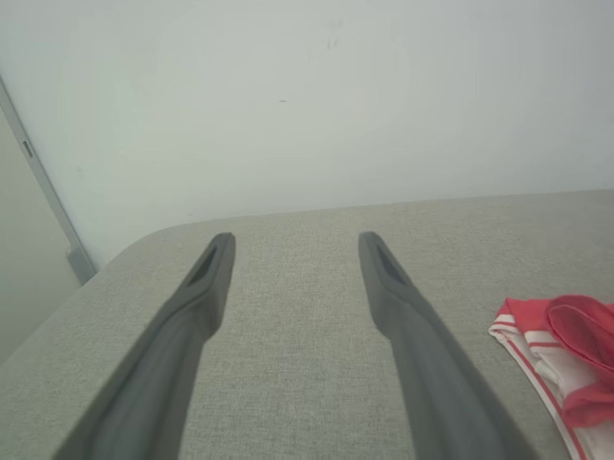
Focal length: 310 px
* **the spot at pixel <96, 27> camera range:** 581 mm.
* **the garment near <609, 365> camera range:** 176 mm.
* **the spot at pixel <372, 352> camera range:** 253 mm.
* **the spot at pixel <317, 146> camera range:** 664 mm.
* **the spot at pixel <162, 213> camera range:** 795 mm.
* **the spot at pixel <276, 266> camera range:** 378 mm.
